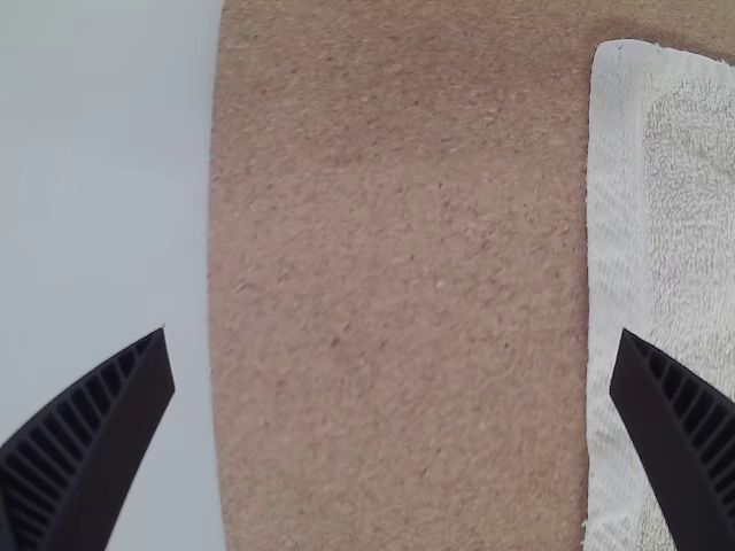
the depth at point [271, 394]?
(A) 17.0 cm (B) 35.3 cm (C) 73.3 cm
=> A
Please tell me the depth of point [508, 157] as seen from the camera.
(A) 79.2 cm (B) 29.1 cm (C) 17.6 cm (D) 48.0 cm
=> C
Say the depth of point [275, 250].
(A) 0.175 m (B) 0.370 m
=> A
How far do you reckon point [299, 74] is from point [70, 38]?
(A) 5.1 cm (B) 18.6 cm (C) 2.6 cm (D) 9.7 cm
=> D
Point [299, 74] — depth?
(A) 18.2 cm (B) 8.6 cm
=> A
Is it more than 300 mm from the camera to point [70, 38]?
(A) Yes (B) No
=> B
